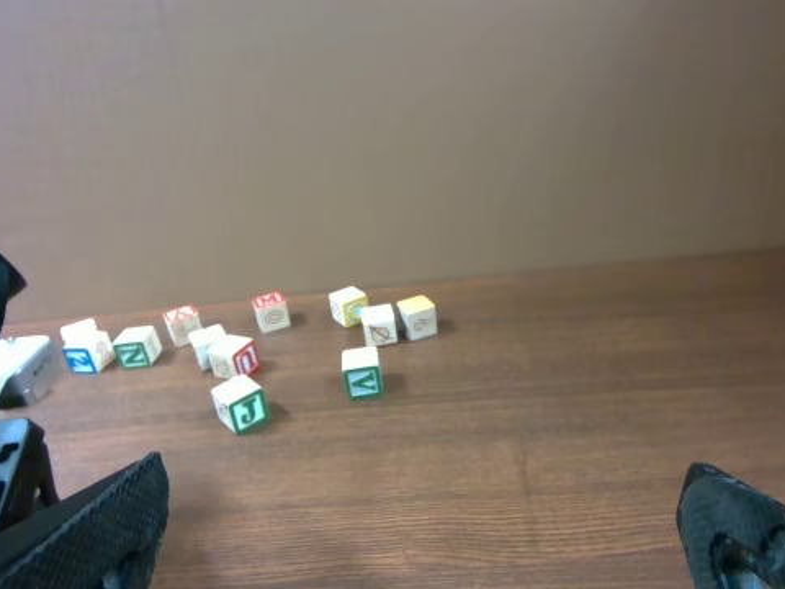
30 inches forward along the gripper axis — would that still leave it short of the pale cube at pixel [416, 308]? Return a boolean.
False
What's the sideways correction so the jaws line up with the pale cube at pixel [416, 308] (inches)? Digits only. Count left as positive.
0.4
Which way is the green-edged cube at pixel [241, 403], left or right of the gripper jaws?
left
Would the green-edged cube at pixel [241, 403] remain out ahead of the end effector after it moves 30 inches forward? Return a boolean.
False
